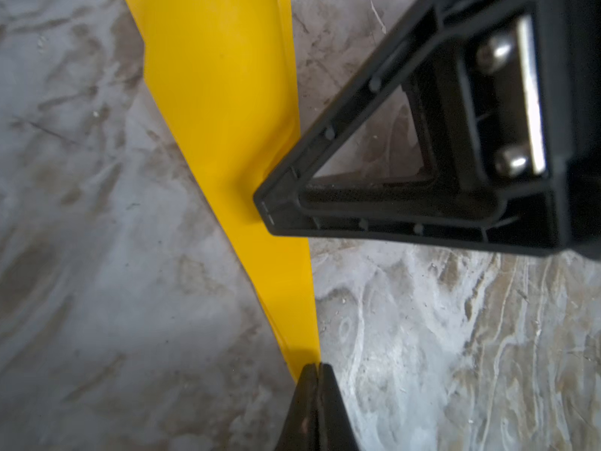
From the lens, the surface at <130, 43> is about 10.5 cm away.
Comparing how far the surface at <200, 322> and the surface at <555, 394> are from the camera, the farther is the surface at <555, 394>.
The distance between the lens and the surface at <396, 406> is 10.1 cm.
The distance from the camera to the surface at <138, 171> is 9.7 cm.
The vector from the surface at <396, 406> to the surface at <200, 322> has a length of 8.6 cm.
Judging by eye, the surface at <46, 232> is 8.7 cm from the camera.
Measured from the camera, the surface at <443, 423> is 10.4 cm away.
